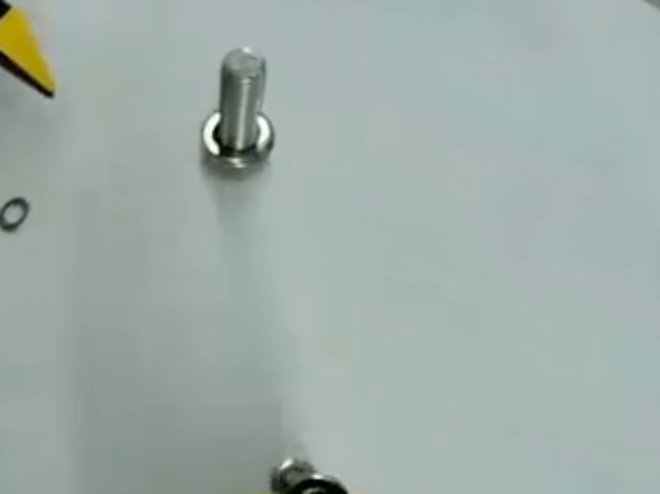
Q1. what depth is point (98, 376) at
In cm, please. Just the number.
A1. 17.0

Q2. How far is point (155, 196) from point (98, 376) in cm? Just the number.
A2. 9.2

Q3. is point (155, 196) nearer to camera compared to point (552, 64)
Return a boolean.
A3. True

Q4. Out of point (540, 119) and point (175, 230), which one is the farther away?
A4. point (540, 119)

Q5. What is the distance between the camera and point (508, 444) in cm? Just the number.
A5. 19.9

Q6. What's the camera depth reading for point (353, 367) in cm? Just the number.
A6. 19.8

Q7. Tell me how far it is between point (175, 230) and point (552, 64). In cm, please. Just the number.
A7. 34.5

